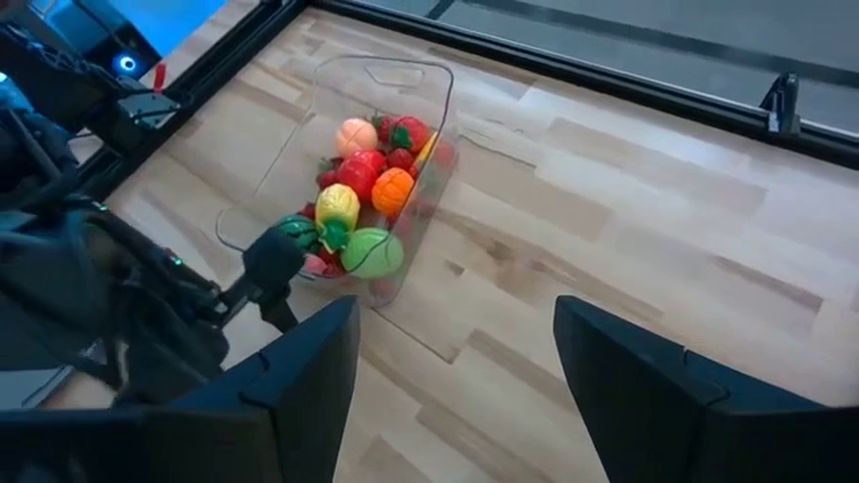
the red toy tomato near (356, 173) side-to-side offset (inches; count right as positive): -3
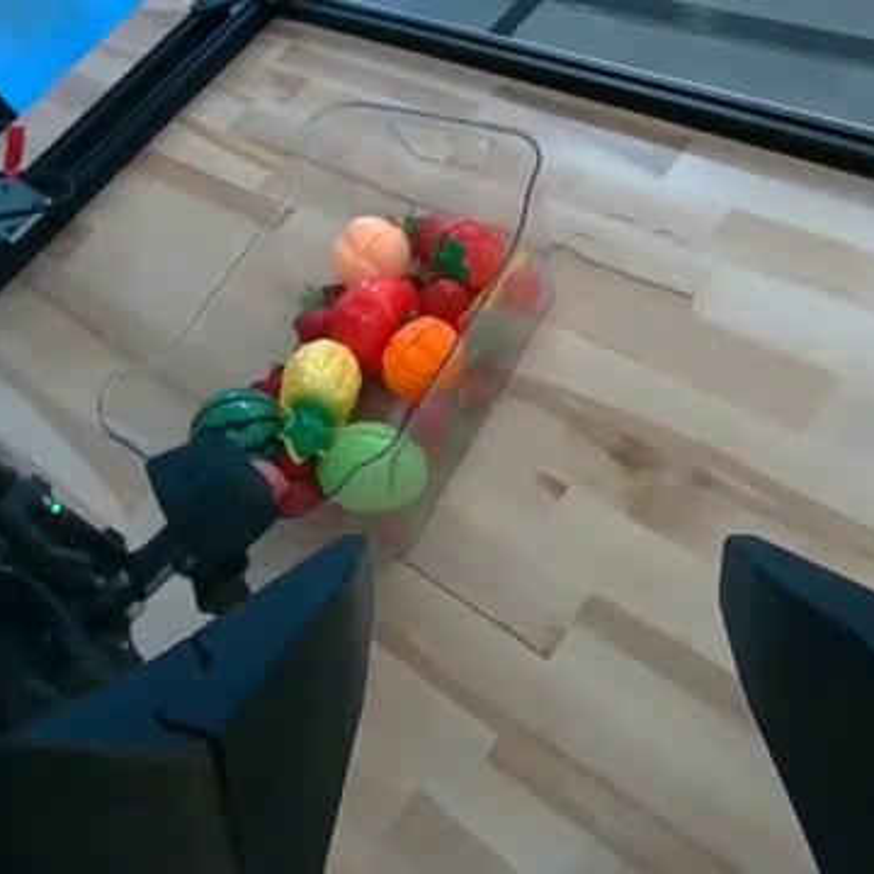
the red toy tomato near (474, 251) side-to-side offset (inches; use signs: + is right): -1
